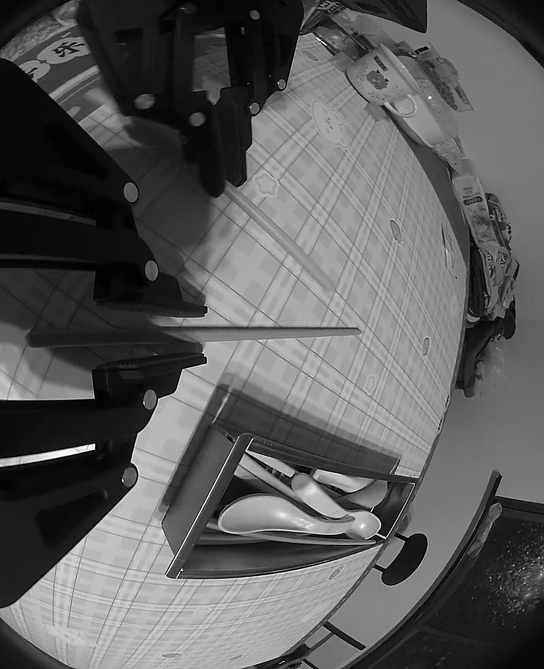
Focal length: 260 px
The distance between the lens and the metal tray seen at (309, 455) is 5.1in.
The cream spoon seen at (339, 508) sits 6.5in from the camera.
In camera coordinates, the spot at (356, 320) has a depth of 8.2in.
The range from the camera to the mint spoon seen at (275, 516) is 5.6in.
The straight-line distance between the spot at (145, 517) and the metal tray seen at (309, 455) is 4.2in.
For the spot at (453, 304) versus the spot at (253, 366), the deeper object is the spot at (453, 304).
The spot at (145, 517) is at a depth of 4.5in.
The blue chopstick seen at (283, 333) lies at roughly 6.5in from the camera.
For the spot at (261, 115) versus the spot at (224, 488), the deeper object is the spot at (261, 115).
